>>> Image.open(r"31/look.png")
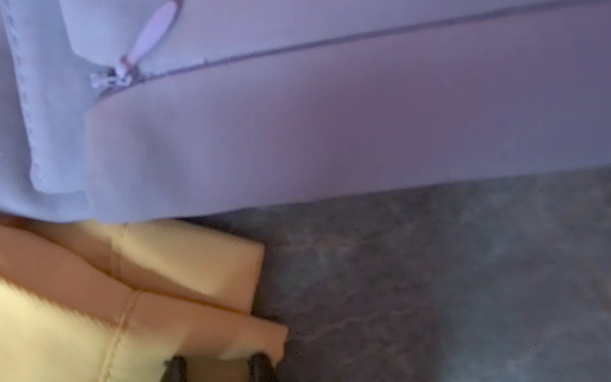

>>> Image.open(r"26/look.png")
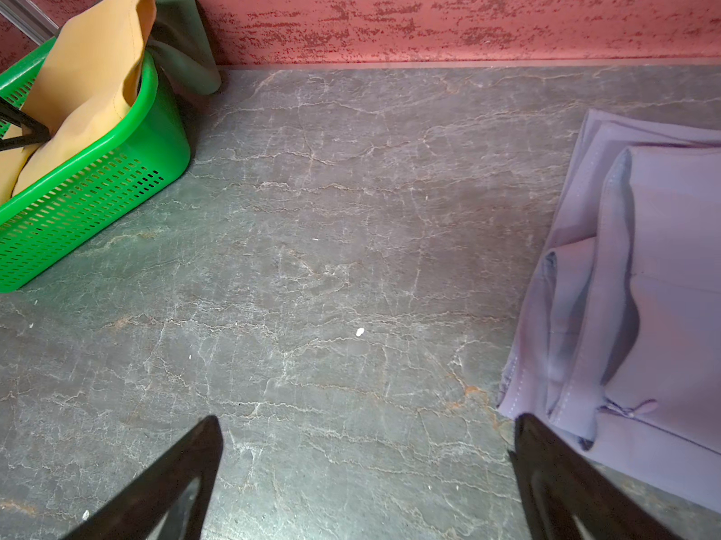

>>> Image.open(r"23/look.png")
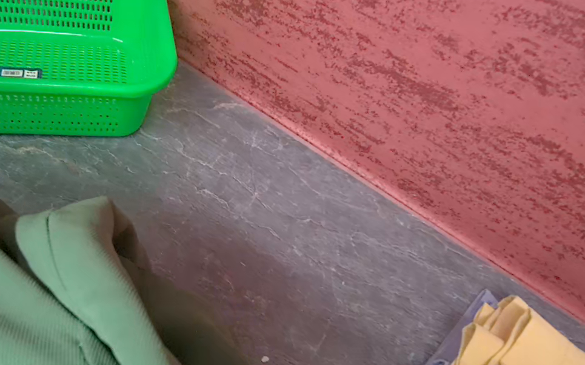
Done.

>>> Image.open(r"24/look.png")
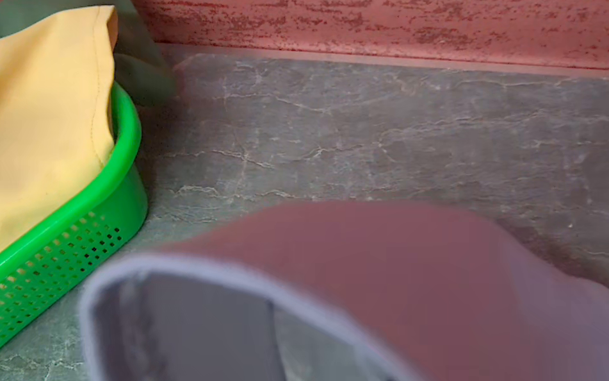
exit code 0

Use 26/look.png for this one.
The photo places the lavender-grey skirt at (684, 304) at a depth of 6.7 inches.
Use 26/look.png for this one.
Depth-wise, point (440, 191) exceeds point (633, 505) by 8.6 inches.
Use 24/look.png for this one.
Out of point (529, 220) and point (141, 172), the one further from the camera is point (141, 172).
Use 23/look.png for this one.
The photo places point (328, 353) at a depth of 16.2 inches.
